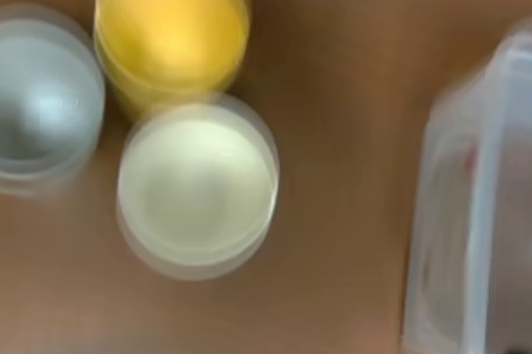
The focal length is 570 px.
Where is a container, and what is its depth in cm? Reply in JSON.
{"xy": [23, 89], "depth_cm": 31.0}
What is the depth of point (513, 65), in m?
0.302
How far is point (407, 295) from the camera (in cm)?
35.9
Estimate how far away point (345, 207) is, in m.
0.363
